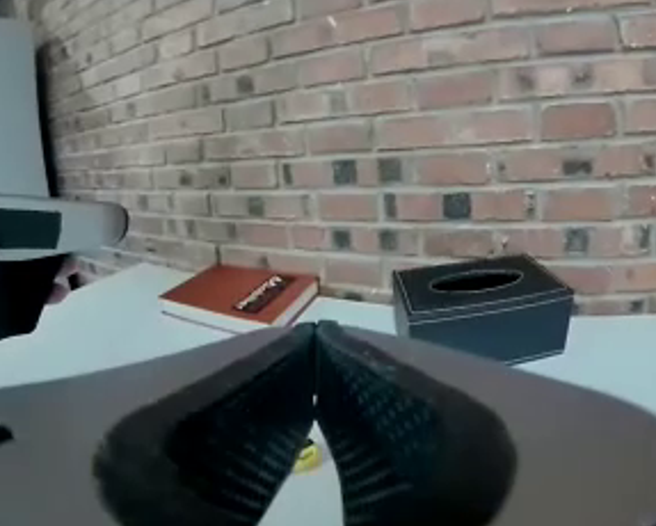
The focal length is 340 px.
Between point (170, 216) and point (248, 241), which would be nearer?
point (248, 241)

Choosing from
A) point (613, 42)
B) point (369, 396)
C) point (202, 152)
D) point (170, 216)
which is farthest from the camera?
point (170, 216)

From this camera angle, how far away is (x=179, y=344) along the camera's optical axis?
0.54m

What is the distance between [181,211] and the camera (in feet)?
2.41

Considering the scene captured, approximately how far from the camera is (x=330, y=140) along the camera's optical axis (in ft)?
1.74

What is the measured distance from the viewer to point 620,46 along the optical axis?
312mm

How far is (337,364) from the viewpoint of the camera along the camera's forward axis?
0.11 m

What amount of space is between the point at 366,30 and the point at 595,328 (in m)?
0.55

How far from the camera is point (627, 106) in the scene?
343 mm

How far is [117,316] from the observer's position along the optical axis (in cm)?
60.9

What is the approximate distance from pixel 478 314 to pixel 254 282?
0.40 m

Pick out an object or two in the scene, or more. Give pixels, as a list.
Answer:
- knife [305, 456]

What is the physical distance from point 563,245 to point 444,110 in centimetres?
26.5

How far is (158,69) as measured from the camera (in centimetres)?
61.7

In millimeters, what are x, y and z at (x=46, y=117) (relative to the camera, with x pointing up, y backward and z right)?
(414, -886, -948)

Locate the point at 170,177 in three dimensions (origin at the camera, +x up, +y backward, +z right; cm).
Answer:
(17.6, -71.4, -35.4)

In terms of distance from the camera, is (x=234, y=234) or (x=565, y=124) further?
(x=234, y=234)

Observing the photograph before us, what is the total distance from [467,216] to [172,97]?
62.0cm
